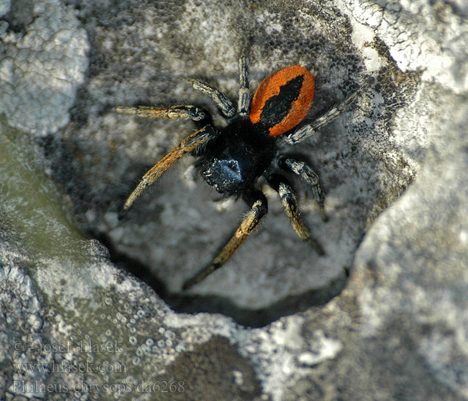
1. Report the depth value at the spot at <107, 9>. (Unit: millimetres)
Roughly 27 millimetres from the viewpoint.
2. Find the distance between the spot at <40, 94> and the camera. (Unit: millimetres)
That's 27 millimetres.
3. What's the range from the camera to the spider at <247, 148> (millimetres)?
Somewhere near 27 millimetres.
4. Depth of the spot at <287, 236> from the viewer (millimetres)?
About 28 millimetres from the camera.
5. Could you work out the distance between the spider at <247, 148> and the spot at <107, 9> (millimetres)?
Somewhere around 12 millimetres.
